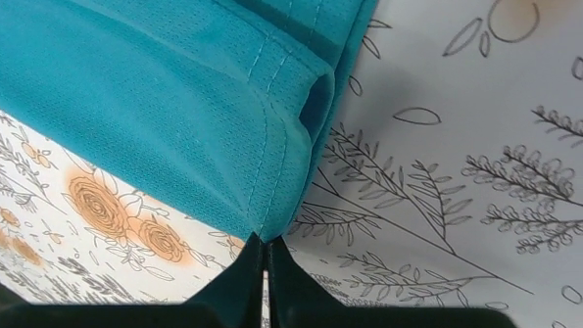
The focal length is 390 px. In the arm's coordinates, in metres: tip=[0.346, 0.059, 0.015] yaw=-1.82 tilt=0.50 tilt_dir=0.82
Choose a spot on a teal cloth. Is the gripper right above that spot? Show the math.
Teal cloth: at (189, 69)
Where the gripper would land: (270, 231)
Gap right in the picture: about -0.025 m
Gap up in the picture: about 0.063 m
Picture right, in the arm's axes = (cos(yaw), sin(yaw)) = (cos(-1.82), sin(-1.82)) = (-0.247, -0.969)
Picture up, in the arm's axes = (-sin(yaw), cos(yaw)) = (0.969, -0.247)
Move = gap right * picture right + gap up * picture up = -0.025 * (-0.247, -0.969) + 0.063 * (0.969, -0.247) = (0.067, 0.009) m
Target = tip + move = (0.346, 0.059) + (0.067, 0.009) = (0.413, 0.068) m
Distance to move = sqrt(0.067^2 + 0.009^2) = 0.068 m
Lined up (within 0.02 m)? 0.068 >= 0.02, so no
